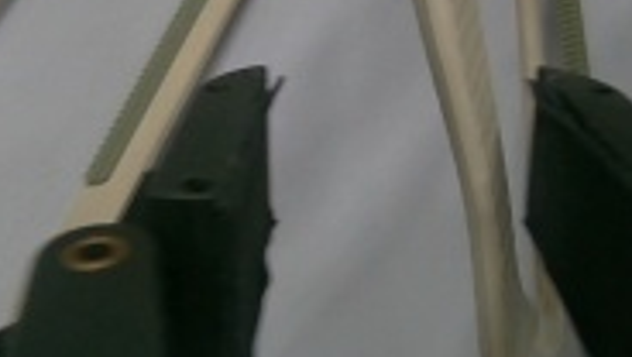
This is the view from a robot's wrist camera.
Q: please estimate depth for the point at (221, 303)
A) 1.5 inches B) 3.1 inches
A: B
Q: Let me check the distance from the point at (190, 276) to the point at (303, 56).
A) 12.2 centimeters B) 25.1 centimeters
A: A
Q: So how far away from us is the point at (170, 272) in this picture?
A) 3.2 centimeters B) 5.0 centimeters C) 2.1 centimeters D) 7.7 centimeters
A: D
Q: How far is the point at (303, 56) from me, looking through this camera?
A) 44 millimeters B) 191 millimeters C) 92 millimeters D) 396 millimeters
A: B
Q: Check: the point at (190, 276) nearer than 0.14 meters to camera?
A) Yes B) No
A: A
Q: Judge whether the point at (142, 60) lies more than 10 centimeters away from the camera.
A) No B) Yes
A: B
